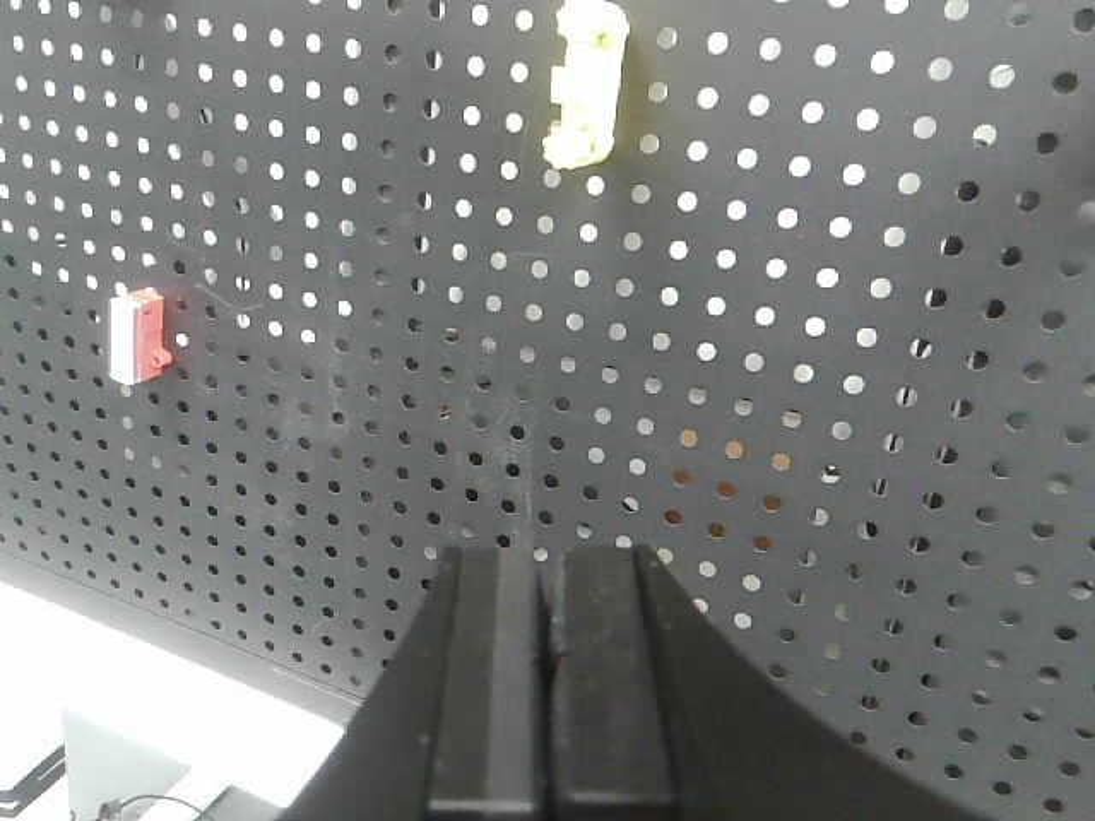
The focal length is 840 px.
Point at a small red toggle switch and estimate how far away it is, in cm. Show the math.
Pixel: (137, 334)
Edge pixels: (140, 289), (140, 382)
Apparent span = 382 - 289 = 93 px
Actual span ≈ 4.0 cm
Depth = focal length · actual span / apparent span = 840 · 4.0 / 93 = 36.1 cm
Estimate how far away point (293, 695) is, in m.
0.409
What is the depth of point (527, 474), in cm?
33.0
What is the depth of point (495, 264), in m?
0.310
